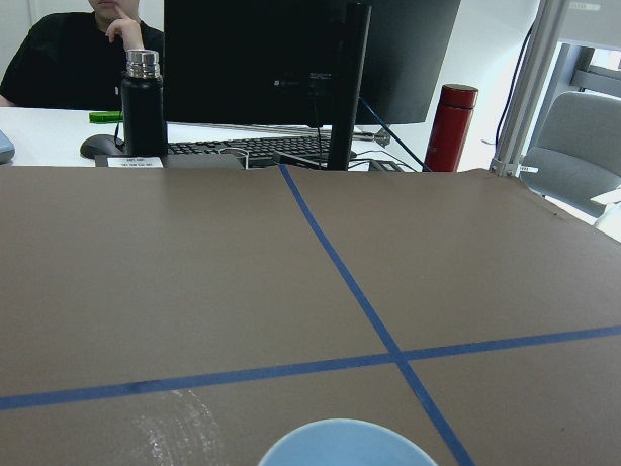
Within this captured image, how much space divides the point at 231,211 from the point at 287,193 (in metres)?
0.102

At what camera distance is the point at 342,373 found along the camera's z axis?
0.352 metres

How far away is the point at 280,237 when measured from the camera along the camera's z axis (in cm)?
53.0

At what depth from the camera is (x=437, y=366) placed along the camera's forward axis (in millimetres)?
374

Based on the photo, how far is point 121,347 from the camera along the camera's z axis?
0.343 m

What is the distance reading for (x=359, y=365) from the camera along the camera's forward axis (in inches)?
14.28

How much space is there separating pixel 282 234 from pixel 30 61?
3.328 feet

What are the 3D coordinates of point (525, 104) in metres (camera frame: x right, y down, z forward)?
(0.342, -0.204, 0.743)

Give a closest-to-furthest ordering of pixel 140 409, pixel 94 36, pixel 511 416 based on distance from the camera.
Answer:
pixel 140 409, pixel 511 416, pixel 94 36

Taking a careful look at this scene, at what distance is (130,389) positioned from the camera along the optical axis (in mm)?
310

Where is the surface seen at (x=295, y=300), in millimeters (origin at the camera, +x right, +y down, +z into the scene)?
(-13, 62, 426)

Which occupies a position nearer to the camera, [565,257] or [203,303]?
[203,303]

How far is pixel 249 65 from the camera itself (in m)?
0.712

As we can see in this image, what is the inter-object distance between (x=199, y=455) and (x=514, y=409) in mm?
226

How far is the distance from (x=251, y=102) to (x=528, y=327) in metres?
0.517

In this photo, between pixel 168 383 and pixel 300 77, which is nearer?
pixel 168 383

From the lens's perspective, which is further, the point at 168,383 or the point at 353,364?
the point at 353,364

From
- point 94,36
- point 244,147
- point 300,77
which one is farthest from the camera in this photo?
point 94,36

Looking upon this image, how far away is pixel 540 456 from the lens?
0.311 metres

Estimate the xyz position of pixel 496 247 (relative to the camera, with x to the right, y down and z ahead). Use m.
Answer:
(0.232, 0.018, 0.586)

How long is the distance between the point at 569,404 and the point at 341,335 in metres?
0.182

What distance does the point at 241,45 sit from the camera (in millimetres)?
694

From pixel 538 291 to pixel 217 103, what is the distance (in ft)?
1.704
